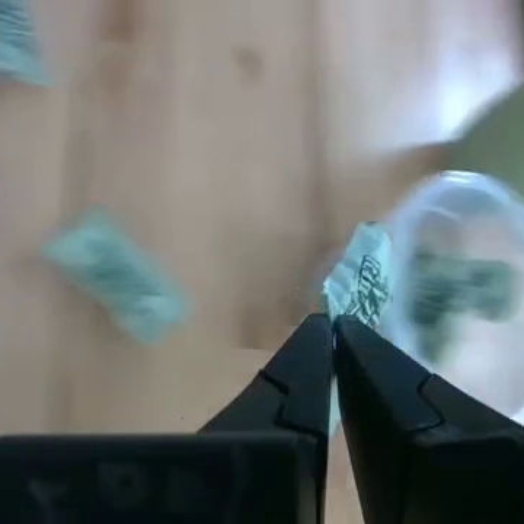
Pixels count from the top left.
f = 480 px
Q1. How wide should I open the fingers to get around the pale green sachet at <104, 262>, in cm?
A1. Looks like 2.7 cm.

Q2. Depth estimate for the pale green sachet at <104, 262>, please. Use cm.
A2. 19.0 cm.

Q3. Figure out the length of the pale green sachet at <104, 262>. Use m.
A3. Approximately 0.057 m.

